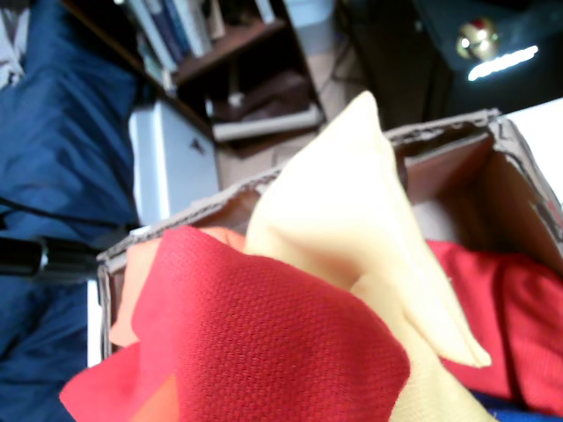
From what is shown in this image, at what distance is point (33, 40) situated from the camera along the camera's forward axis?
667mm

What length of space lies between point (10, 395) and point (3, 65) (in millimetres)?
688

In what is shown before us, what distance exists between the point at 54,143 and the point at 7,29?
1.279ft

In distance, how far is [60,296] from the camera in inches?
16.21

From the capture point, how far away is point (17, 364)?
1.198 feet

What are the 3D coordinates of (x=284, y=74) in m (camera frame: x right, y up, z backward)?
(0.010, 0.310, -0.672)

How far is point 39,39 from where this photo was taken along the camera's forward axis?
0.661 meters

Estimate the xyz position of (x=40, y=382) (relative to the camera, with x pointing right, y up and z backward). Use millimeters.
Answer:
(-296, -208, -372)

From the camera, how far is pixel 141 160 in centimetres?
65.9

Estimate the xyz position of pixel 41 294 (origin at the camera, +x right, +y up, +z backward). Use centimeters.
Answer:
(-31.1, -10.4, -39.8)

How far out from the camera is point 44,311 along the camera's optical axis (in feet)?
1.302

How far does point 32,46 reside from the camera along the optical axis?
66.4 centimetres

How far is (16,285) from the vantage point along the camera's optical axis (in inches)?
14.89

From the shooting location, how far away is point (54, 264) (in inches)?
9.16

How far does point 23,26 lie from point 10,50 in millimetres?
83
